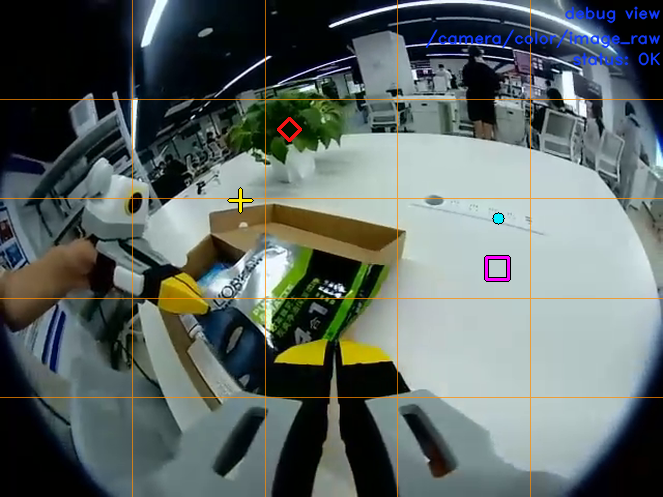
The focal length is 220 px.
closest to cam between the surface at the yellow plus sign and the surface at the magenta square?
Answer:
The surface at the magenta square.
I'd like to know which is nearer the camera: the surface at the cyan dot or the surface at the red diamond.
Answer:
The surface at the cyan dot.
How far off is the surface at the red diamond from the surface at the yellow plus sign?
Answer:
30.5 cm.
